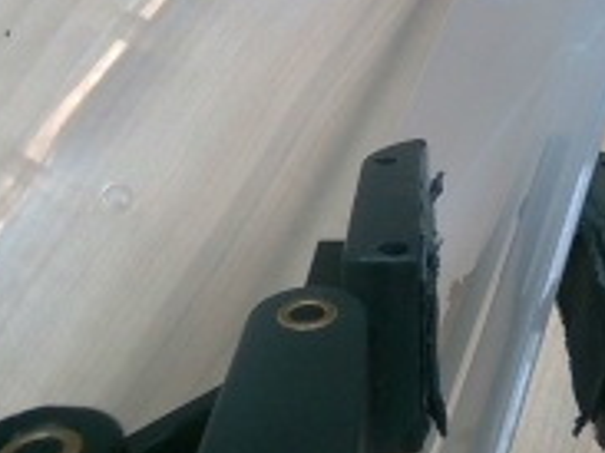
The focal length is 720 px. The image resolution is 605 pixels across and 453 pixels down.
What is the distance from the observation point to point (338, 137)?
0.638ft

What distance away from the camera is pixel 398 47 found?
0.685ft

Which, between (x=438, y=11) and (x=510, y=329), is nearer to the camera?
(x=510, y=329)

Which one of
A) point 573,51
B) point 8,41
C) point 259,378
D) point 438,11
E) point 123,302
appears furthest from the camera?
point 438,11

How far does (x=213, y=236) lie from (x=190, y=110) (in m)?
0.04

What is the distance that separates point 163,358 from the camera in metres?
0.17

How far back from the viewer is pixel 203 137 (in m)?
0.19

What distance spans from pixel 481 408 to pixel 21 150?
0.447 ft

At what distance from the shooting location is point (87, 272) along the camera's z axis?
17.4 centimetres

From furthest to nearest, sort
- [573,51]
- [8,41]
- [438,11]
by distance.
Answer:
[438,11] > [8,41] > [573,51]

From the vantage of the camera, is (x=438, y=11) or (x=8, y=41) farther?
(x=438, y=11)

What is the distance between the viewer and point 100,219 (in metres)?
0.18

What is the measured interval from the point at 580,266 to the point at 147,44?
0.472 feet

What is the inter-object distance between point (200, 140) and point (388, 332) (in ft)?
0.38

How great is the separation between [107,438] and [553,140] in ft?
0.20

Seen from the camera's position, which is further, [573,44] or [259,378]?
[573,44]

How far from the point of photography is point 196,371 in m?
0.17

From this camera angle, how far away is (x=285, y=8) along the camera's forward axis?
0.686 ft

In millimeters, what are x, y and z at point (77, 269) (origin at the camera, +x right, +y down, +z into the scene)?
(-49, 10, 174)

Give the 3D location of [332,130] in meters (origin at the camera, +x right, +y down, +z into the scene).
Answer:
(0.009, -0.026, 0.195)

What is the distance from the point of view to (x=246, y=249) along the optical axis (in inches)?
7.08

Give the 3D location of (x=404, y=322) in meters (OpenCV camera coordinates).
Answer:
(0.012, 0.011, 0.083)

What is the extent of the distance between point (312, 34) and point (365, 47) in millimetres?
15
